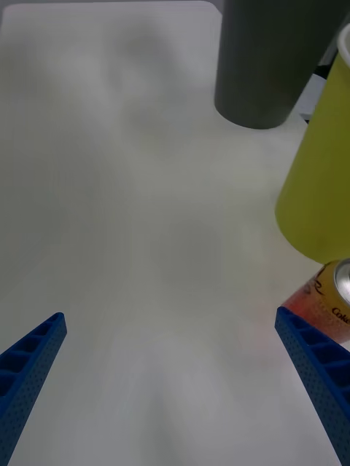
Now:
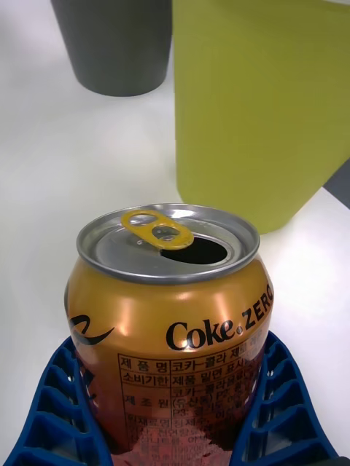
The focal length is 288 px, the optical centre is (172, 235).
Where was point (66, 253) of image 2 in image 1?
[180, 233]
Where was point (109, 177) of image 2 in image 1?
[223, 188]
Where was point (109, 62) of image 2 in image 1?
[247, 101]
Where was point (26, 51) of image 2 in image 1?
[180, 74]
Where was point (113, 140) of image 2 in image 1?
[232, 160]
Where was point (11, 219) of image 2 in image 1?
[147, 196]
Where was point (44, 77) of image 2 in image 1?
[190, 98]
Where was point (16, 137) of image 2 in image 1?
[161, 138]
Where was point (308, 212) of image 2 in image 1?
out of view
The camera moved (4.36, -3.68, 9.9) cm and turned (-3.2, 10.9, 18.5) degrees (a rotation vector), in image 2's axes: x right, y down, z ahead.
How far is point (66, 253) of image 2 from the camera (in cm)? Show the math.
Match in image 1: (180, 233)
Lens distortion: small
Without the rotation = (180, 233) rotated by (3.2, -10.9, -18.5) degrees = (122, 223)
Shift in x = 122 - 66 = 56 px
Pixels from centre = 122 - 172 = -50 px
Depth = (focal length · move right - pixels from centre · move ahead) / shift = (288 · 4.36 - (-50) · 9.9) / 56 = (1255.68 - (-495)) / 56 = 1750.68 / 56 = 31.3 cm
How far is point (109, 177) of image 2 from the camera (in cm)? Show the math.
Match in image 1: (223, 188)
Lens distortion: small
Without the rotation = (223, 188) rotated by (3.2, -10.9, -18.5) degrees = (149, 167)
Shift in x = 149 - 109 = 40 px
Pixels from centre = 149 - 172 = -23 px
Depth = (focal length · move right - pixels from centre · move ahead) / shift = (288 · 4.36 - (-23) · 9.9) / 40 = (1255.68 - (-227.7)) / 40 = 1483.38 / 40 = 37.1 cm
